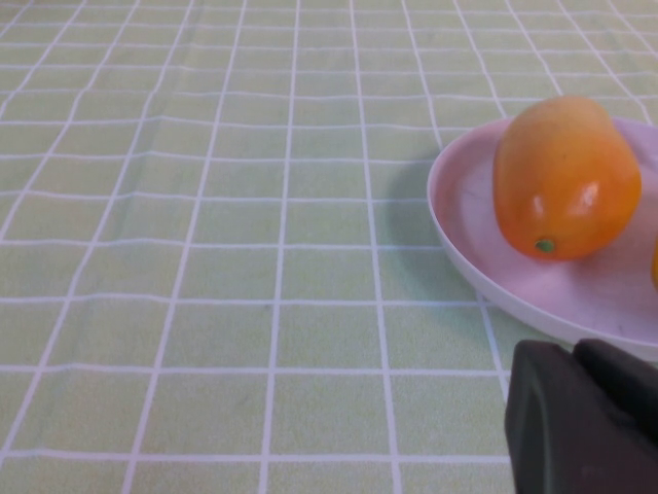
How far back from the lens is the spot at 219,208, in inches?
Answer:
It's 13.6 in away.
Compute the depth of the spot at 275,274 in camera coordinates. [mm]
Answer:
Looks like 307 mm.
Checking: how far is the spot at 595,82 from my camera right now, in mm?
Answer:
Estimated at 453 mm.
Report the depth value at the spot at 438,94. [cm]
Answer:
Around 44.2 cm.
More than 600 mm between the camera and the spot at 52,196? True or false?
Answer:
false
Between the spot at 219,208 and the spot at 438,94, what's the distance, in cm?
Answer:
Approximately 19.1 cm.
